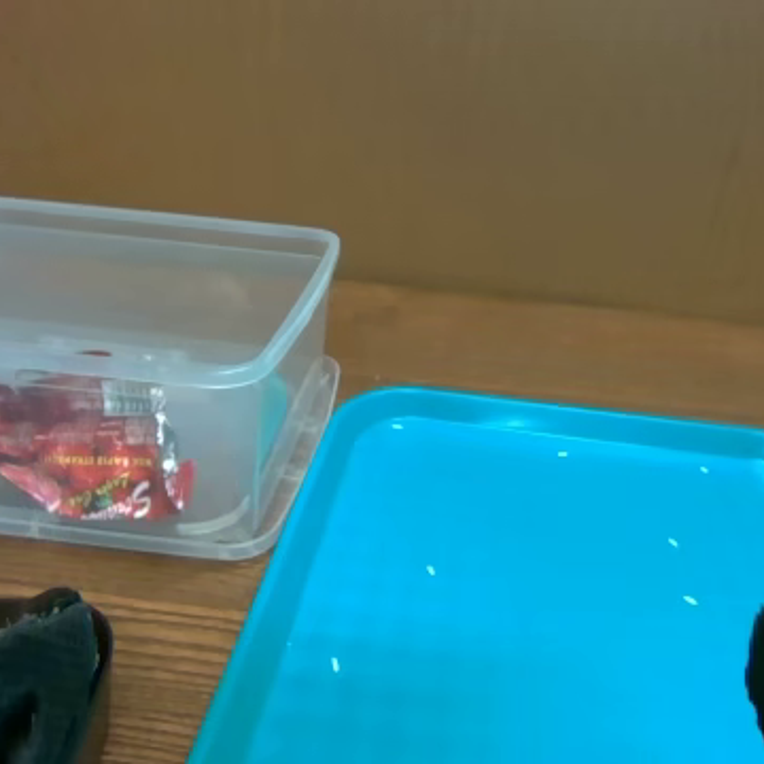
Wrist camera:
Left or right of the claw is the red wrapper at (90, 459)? left
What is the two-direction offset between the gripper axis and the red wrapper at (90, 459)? 14.7 cm to the left / 9.1 cm down
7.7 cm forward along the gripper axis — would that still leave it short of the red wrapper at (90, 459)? yes
